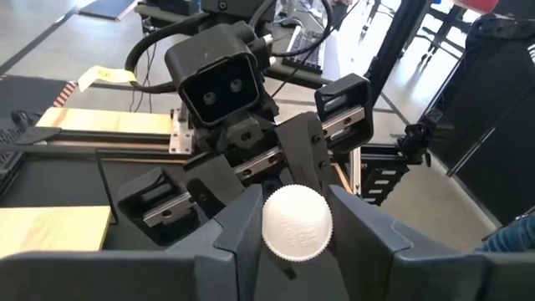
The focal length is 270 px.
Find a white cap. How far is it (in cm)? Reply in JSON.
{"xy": [296, 217], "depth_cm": 9.1}
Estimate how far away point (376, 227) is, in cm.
6.9
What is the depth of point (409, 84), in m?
3.452
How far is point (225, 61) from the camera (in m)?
0.147
